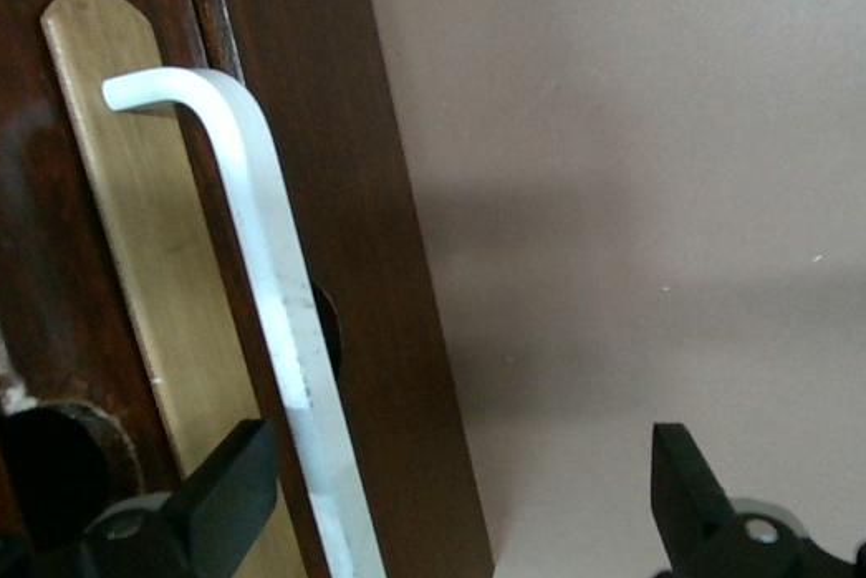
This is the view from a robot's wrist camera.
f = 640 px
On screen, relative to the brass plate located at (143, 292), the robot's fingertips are lower.
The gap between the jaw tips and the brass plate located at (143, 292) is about 86 mm.
